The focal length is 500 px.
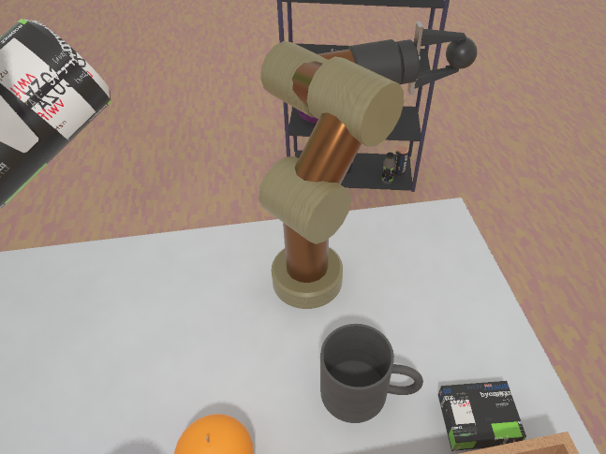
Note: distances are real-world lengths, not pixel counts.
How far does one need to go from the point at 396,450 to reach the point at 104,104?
454 mm

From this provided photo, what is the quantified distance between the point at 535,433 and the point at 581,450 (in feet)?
0.17

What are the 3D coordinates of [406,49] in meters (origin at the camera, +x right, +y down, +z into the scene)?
(0.141, -0.240, 0.658)

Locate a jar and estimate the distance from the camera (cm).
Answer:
[40, 100], 34.9 cm

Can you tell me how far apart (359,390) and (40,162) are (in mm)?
355

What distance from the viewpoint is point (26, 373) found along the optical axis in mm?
629

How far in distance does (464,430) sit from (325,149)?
1.134 feet

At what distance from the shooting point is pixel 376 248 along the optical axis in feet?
2.47

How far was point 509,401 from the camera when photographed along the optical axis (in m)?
0.55

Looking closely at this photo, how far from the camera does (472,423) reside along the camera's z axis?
21.10 inches

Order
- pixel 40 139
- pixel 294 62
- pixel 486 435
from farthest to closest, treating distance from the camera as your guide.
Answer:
pixel 294 62 → pixel 486 435 → pixel 40 139

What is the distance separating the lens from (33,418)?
58.9 centimetres

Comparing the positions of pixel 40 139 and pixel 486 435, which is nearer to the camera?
pixel 40 139

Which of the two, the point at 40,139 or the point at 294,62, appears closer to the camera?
the point at 40,139

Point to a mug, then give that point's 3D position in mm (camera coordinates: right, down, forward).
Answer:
[360,367], at (72, 174, 612)

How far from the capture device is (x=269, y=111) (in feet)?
8.48

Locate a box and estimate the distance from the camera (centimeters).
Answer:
(480, 415), 54.2 centimeters

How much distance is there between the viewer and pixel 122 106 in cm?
264.2

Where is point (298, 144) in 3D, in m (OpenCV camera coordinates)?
(-0.018, -0.396, 2.384)

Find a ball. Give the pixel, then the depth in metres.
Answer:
[462,53], 0.672 metres

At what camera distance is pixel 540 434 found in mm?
548
